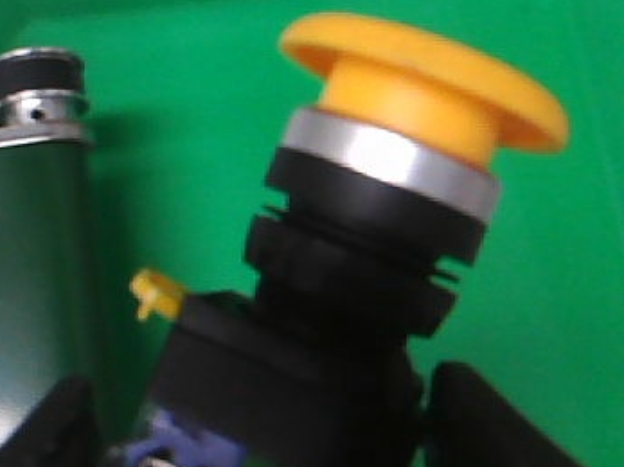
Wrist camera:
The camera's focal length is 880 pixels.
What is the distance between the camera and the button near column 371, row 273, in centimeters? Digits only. 10.3
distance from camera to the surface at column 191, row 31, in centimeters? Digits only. 32.1
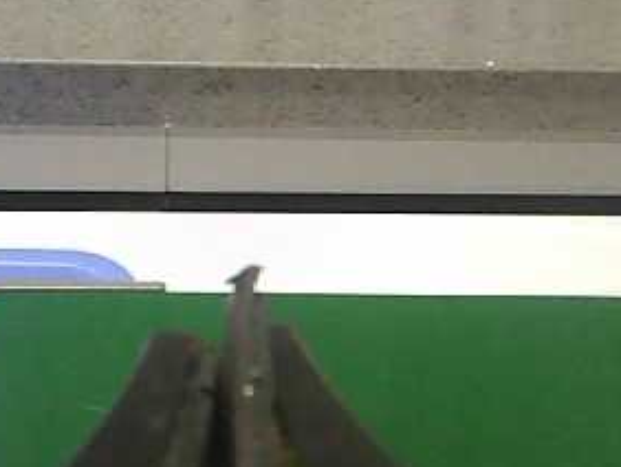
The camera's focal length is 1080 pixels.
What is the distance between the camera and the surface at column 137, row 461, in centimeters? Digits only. 8.9
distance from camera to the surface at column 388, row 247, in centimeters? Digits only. 60.5
